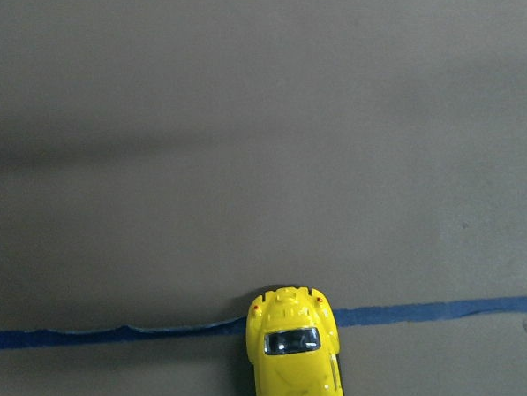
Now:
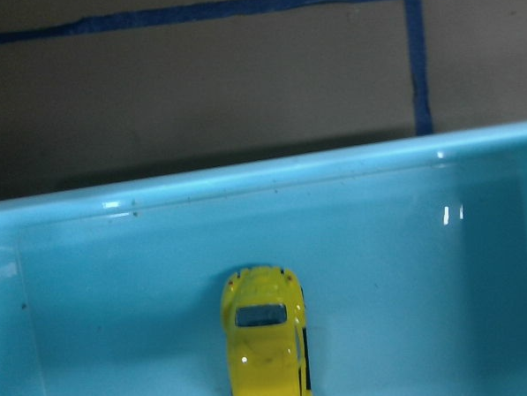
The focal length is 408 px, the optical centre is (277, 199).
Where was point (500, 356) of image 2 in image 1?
out of view
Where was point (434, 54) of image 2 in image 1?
out of view
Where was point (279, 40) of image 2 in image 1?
[450, 348]
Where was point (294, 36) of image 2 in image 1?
[466, 345]
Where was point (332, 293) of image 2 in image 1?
out of view
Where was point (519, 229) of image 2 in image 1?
out of view
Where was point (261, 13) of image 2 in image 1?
[431, 319]
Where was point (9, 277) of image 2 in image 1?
out of view
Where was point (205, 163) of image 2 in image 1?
out of view
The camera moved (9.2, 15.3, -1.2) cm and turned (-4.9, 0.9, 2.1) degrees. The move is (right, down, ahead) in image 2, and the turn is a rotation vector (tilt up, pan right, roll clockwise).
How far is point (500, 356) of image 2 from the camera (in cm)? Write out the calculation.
Match in image 1: out of view, so can't triangulate
Depth by eye ≈ 24.5 cm
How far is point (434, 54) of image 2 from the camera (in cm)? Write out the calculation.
Match in image 1: out of view, so can't triangulate
Depth by eye ≈ 24.2 cm
